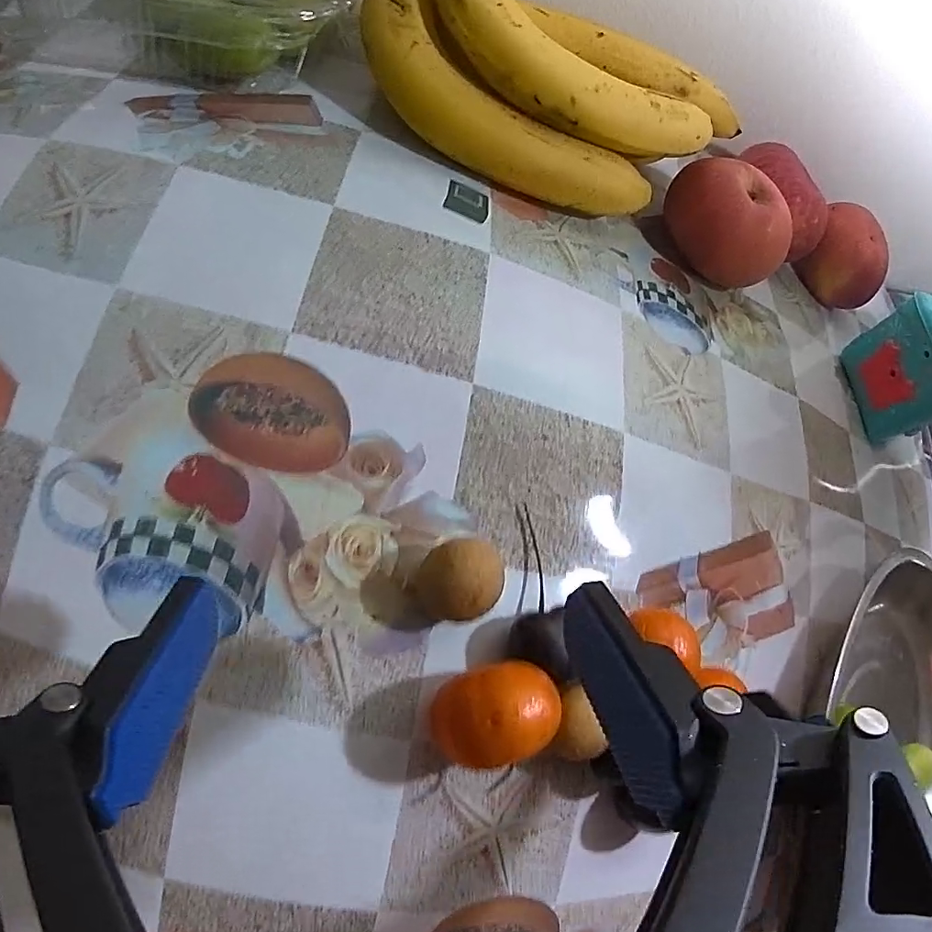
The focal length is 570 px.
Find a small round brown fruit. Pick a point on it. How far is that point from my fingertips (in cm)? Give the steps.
Where the fingertips would meet: pixel (384, 579), depth ≈ 13.1 cm
Small round brown fruit: pixel (460, 579), depth ≈ 15.7 cm
Forward = object depth − fingertip depth = 15.7 − 13.1 = 2.6 cm
Right of the fingertips ≈ 2.2 cm
Down from the fingertips ≈ 0.7 cm
Distance = √(forward² + right² + down²) = √(2.6² + 2.2² + 0.7²) = 3.5 cm
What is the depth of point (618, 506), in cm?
20.1
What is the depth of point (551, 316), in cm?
22.2
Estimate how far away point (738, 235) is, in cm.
23.1
